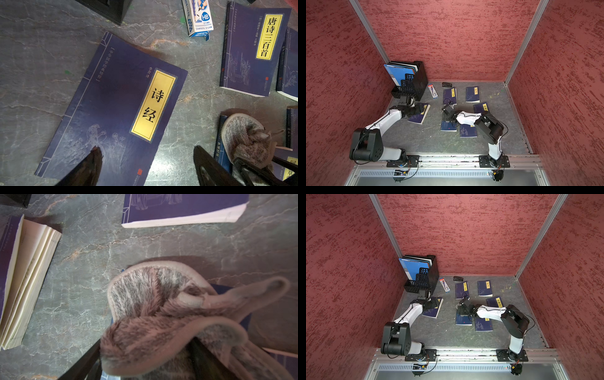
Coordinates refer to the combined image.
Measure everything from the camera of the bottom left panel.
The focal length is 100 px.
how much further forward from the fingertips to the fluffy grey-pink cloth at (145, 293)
Close to 3.5cm.

